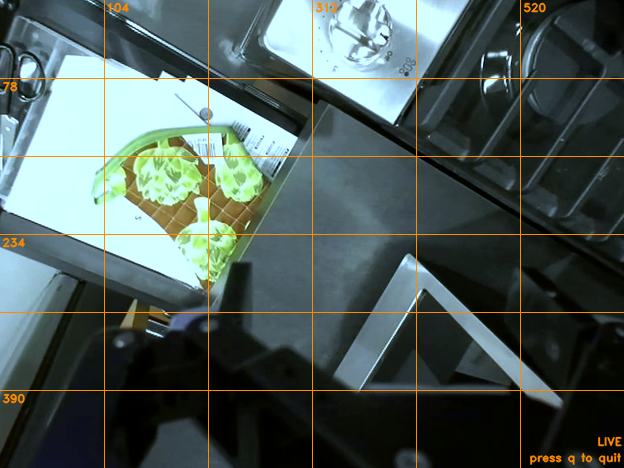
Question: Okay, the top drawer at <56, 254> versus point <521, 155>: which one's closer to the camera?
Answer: point <521, 155>

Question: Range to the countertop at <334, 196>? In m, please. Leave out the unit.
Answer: 0.487

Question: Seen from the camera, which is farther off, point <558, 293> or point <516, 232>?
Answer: point <516, 232>

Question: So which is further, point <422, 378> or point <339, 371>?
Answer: point <339, 371>

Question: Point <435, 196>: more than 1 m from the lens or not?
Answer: No.

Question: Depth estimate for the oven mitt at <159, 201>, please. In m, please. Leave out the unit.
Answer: 0.551

